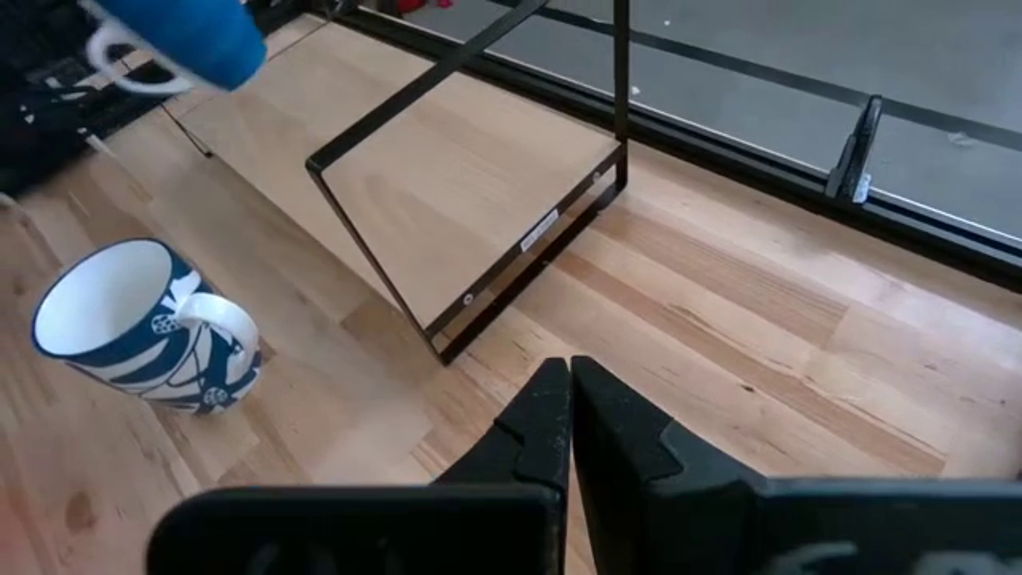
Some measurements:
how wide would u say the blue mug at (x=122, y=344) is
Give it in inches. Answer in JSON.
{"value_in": 3.3}
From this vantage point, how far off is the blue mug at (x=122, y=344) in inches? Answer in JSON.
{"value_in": 10.9}
